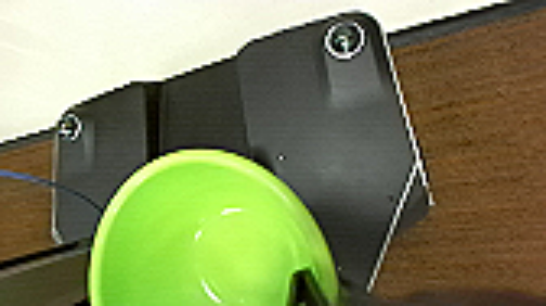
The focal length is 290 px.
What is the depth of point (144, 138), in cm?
53.3
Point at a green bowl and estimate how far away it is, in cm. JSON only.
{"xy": [212, 232], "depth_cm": 17.6}
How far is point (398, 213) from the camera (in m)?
0.363
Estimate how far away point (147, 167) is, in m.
0.157
